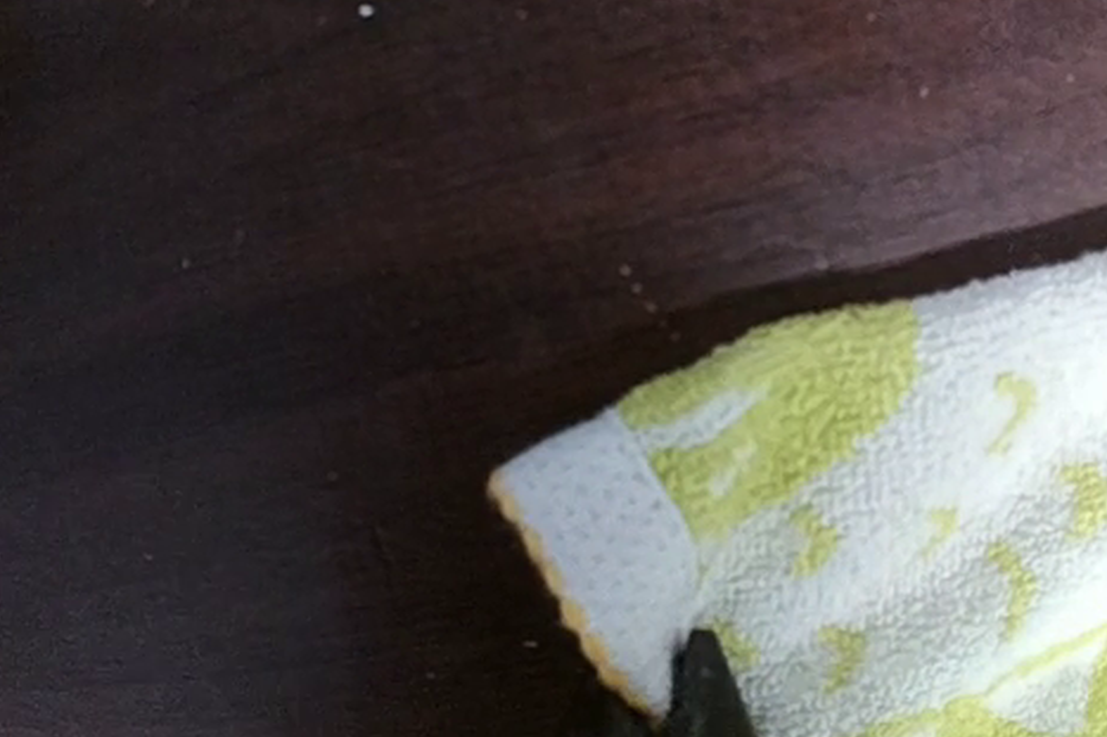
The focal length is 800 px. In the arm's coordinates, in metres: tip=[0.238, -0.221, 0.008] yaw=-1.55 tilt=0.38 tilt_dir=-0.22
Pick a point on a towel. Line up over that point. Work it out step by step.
Towel: at (1037, 532)
Spot straight below the gripper: (654, 658)
Gap right in the image ≈ 0.047 m
Gap up in the image ≈ 0.018 m
Image right, in the arm's axes = (cos(yaw), sin(yaw)) = (cos(-1.55), sin(-1.55)) = (0.021, -1.000)
Image up, in the arm's axes = (-sin(yaw), cos(yaw)) = (1.000, 0.021)
Move = gap right × image right + gap up × image up = 0.047 × (0.021, -1.000) + 0.018 × (1.000, 0.021) = (0.019, -0.047) m
Goal = tip + move = (0.238, -0.221) + (0.019, -0.047) = (0.257, -0.268) m
Distance to move = √(0.019² + (-0.047)²) = 0.051 m
Lined up already (within 0.02 m)? 0.051 ≥ 0.02, so no
